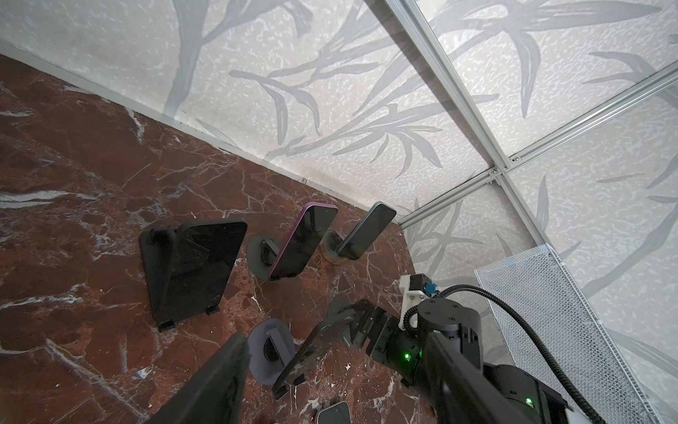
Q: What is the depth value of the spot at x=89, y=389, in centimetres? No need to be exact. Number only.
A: 24
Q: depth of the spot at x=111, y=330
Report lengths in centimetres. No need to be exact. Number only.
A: 27
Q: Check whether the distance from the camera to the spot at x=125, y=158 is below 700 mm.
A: yes
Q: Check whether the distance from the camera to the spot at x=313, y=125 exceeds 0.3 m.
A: yes
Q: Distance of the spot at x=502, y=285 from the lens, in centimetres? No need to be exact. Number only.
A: 63
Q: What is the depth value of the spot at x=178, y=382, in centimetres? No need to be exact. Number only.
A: 29
